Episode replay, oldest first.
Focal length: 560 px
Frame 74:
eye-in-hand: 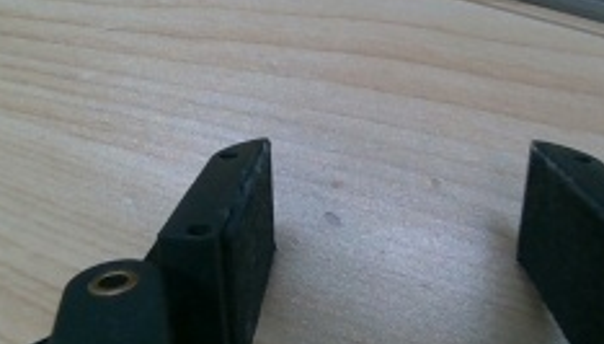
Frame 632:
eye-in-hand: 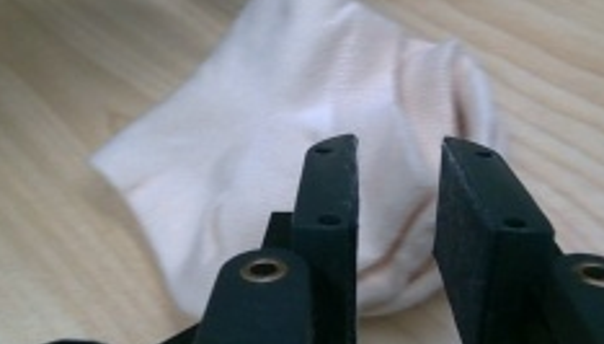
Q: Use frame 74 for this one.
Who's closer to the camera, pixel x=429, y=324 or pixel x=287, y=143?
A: Pixel x=429, y=324.
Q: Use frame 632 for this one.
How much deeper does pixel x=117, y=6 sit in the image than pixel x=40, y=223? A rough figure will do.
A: 50 millimetres.
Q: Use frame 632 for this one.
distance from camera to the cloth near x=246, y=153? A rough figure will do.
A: 138 millimetres.
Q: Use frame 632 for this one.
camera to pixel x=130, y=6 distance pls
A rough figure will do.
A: 214 millimetres.
